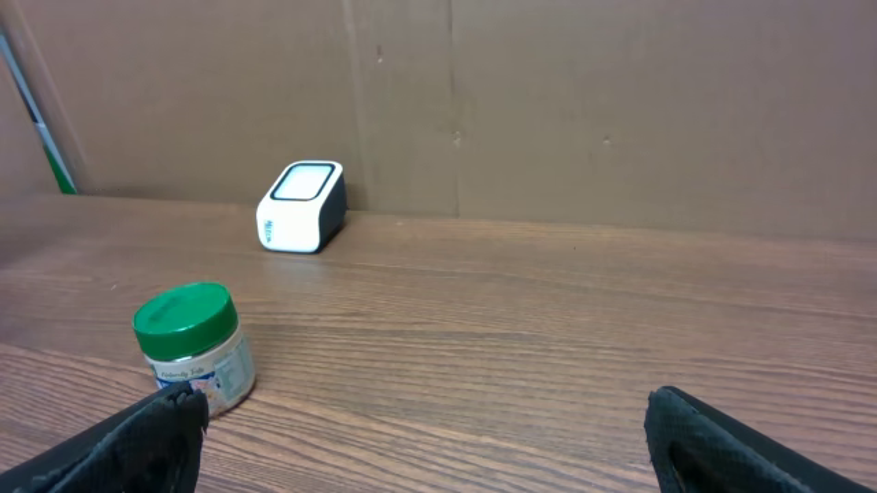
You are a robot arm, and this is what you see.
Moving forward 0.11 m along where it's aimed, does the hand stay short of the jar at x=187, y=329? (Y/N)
Y.
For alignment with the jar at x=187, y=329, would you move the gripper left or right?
Left, that's it.
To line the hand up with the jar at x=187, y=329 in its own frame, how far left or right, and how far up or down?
Move 0.168 m left and 0.104 m down.
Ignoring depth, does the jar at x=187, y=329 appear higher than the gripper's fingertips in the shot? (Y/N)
Y.
